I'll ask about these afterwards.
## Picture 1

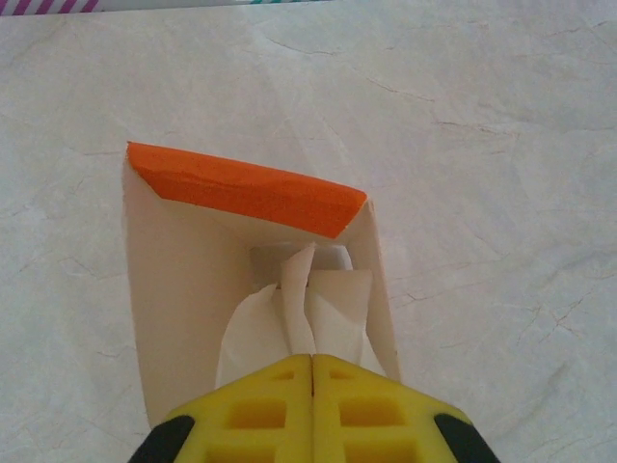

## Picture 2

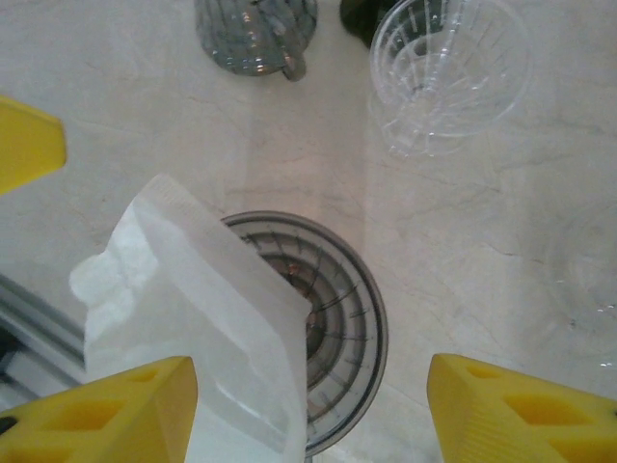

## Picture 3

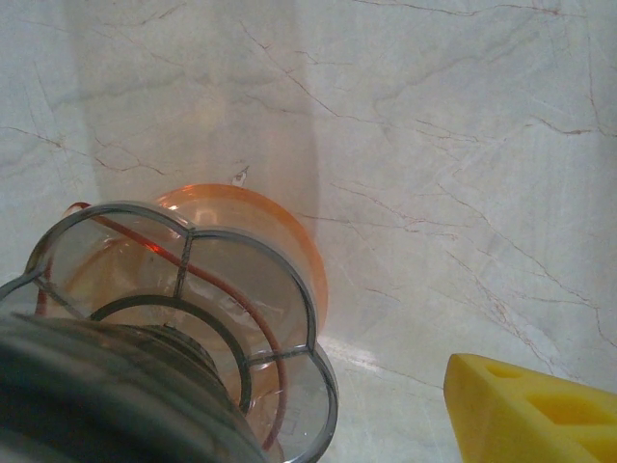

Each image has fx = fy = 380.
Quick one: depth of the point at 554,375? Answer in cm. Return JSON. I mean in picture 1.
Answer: {"value_cm": 20.9}
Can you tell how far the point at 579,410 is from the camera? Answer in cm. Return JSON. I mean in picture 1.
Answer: {"value_cm": 20.7}
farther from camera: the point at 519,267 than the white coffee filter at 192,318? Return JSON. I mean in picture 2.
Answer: {"value": true}
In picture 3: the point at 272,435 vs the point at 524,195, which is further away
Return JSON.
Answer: {"value": "point at 524,195"}
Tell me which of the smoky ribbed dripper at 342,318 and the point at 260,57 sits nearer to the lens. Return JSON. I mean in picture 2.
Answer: {"value": "smoky ribbed dripper at 342,318"}
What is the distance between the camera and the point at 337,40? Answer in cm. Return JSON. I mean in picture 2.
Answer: {"value_cm": 34.7}
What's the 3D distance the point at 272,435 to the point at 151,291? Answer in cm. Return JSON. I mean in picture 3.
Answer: {"value_cm": 5.1}
